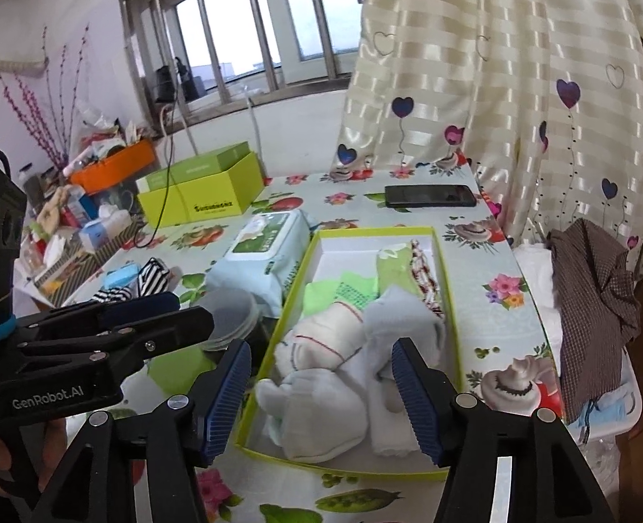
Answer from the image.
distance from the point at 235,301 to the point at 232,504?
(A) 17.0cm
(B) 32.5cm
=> A
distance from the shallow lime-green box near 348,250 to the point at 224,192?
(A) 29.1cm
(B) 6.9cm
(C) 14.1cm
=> A
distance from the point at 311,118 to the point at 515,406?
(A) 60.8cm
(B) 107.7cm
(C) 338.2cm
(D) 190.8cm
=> A
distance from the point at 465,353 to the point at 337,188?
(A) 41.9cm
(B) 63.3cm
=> A
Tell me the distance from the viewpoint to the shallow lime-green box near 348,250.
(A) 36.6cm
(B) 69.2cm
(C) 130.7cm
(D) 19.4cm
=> A
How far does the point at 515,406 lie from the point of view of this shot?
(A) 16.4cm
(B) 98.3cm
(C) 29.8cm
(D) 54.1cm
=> A
